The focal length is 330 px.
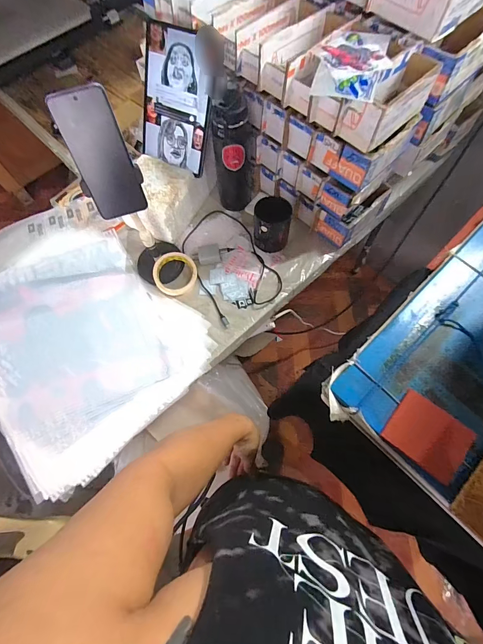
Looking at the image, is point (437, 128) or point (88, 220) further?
point (88, 220)

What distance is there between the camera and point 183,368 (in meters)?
0.654

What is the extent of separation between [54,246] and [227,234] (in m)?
0.423

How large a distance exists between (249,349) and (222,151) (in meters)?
0.905

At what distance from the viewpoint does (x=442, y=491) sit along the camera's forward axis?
397 mm

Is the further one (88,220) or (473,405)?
(88,220)

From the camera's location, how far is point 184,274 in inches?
29.89

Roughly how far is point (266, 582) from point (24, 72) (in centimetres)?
160.5

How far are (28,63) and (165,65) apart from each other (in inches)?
33.36

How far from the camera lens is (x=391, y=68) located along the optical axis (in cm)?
52.9

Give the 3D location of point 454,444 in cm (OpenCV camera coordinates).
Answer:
(26.7, 15.4, 41.3)

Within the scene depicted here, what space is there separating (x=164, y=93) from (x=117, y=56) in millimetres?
763

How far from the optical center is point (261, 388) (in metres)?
1.378

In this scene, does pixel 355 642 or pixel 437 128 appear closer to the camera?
pixel 355 642

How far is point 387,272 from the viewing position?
118.1 centimetres

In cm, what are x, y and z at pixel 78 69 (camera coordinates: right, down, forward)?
(-57.6, -89.1, 115.4)

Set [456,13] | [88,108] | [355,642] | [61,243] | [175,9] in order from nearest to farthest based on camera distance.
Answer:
[355,642], [88,108], [456,13], [175,9], [61,243]

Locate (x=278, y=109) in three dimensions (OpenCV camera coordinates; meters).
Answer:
(0.070, -0.402, 0.620)

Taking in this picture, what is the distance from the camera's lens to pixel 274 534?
0.965 feet

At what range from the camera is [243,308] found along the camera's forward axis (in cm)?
72.3

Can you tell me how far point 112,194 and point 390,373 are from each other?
491 mm

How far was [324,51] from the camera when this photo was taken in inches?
20.87

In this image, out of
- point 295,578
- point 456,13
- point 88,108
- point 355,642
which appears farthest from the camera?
point 456,13
